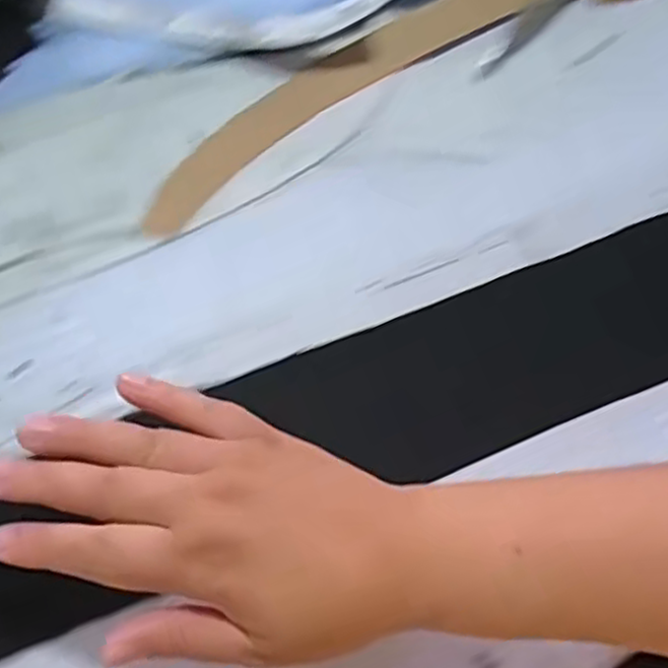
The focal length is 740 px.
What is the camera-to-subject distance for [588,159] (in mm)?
415

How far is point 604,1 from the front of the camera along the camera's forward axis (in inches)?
17.54

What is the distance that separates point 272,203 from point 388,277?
7.3 cm

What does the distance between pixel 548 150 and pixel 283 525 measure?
0.263m

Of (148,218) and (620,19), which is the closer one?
(148,218)

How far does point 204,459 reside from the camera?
0.279 metres

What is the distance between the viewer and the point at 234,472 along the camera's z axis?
277 millimetres

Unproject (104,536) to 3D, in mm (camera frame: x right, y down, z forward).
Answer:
(-82, 72, 259)

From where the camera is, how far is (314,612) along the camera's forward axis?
0.258m

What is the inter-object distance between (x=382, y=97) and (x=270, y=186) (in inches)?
3.15

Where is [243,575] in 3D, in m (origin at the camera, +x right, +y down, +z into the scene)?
(-0.032, 0.084, 0.258)

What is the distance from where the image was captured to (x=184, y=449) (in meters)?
0.281

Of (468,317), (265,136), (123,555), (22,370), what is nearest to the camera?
(123,555)

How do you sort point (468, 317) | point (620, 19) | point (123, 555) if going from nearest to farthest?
1. point (123, 555)
2. point (620, 19)
3. point (468, 317)

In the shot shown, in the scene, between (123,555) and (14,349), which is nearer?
(123,555)

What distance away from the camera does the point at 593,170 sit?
415mm

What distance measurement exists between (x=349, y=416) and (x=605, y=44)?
31.4 centimetres

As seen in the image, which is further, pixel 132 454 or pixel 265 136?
pixel 265 136

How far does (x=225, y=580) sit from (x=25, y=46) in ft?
0.966

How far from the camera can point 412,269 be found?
0.387m

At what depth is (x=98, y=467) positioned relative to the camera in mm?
273

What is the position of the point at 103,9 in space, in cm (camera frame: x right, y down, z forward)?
(-12.3, -17.3, 39.3)

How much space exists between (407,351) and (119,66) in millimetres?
301
